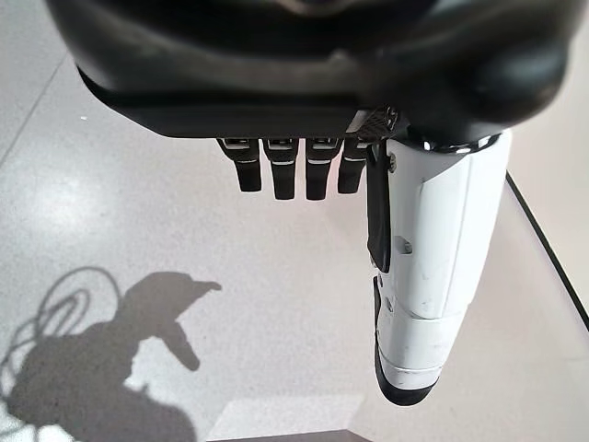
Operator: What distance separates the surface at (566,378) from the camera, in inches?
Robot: 42.8 in
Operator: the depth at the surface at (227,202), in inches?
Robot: 26.2 in
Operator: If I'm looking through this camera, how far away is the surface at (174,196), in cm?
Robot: 59.8 cm
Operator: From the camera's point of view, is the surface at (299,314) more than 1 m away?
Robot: no
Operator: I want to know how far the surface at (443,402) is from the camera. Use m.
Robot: 0.716 m
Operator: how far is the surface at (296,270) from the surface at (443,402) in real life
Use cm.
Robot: 47.9 cm
